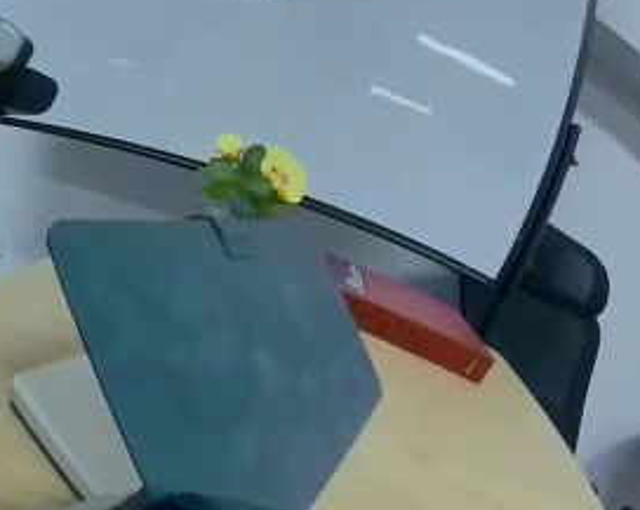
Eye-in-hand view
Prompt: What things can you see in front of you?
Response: I can see a dark blue-green clipboard or folder, a red box or book, yellow flowers, a whiteboard, black chairs and a pale flat object on a wooden table.

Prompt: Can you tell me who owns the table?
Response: No, I can't tell who owns it.

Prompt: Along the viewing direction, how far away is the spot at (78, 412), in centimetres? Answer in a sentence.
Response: From the lens, the spot at (78, 412) is about 12.7 cm away.

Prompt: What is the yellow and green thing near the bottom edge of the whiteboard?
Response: A plant with yellow flowers

